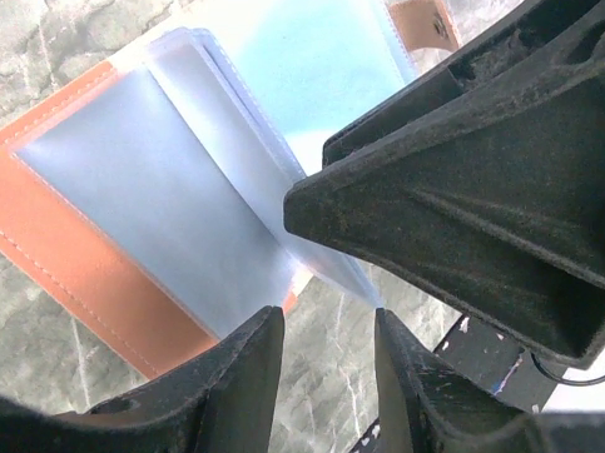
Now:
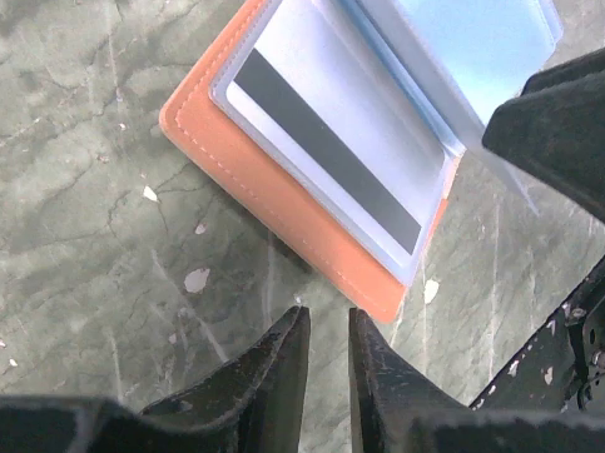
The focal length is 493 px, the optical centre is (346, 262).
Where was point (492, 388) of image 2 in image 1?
[445, 344]
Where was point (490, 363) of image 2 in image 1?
[440, 320]
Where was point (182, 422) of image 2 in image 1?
on the gripper
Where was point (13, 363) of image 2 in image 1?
out of view
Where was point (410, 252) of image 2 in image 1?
moved
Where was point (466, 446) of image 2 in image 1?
on the gripper
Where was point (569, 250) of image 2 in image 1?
hidden
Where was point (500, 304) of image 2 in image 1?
hidden
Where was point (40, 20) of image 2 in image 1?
out of view
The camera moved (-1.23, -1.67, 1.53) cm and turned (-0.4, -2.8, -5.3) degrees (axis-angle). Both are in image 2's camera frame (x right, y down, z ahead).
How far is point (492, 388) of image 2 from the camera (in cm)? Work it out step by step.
Same point in image 1: (445, 344)
Lens distortion: small
Without the rotation = (445, 344) rotated by (0.4, 2.8, 5.3) degrees = (462, 351)
Disparity in y = 351 − 388 = -37 px
Pixels from centre = 351 − 262 = 89 px
Depth = (focal length × move down − pixels from centre × move ahead) ÷ disparity = (493 × (-1.67) − 89 × 1.53) ÷ (-37) = (-823.31 − 136.17) ÷ (-37) = -959.48 ÷ (-37) = 25.9 cm
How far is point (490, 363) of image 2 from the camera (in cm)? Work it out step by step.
Same point in image 1: (440, 320)
Lens distortion: small
Without the rotation = (440, 320) rotated by (0.4, 2.8, 5.3) degrees = (459, 327)
Disparity in y = 327 − 363 = -36 px
Pixels from centre = 327 − 262 = 65 px
Depth = (focal length × move down − pixels from centre × move ahead) ÷ disparity = (493 × (-1.67) − 65 × 1.53) ÷ (-36) = (-823.31 − 99.45) ÷ (-36) = -922.76 ÷ (-36) = 25.6 cm
